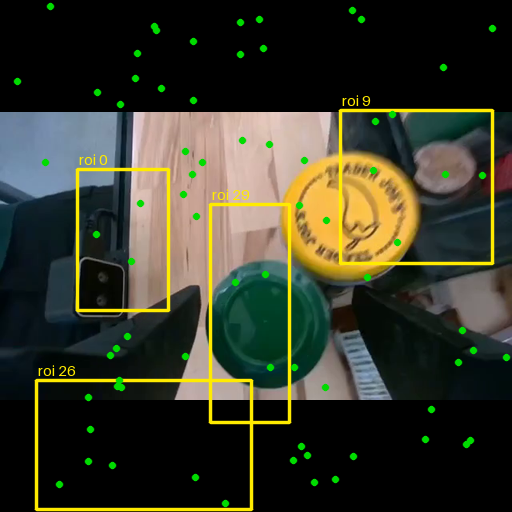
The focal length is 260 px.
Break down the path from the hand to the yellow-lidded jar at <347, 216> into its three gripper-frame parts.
right 2.3 centimetres, up 3.6 centimetres and back 0.4 centimetres
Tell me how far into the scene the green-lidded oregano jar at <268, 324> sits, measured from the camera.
8.8 centimetres
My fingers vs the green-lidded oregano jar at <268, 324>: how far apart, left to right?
left 0.6 centimetres
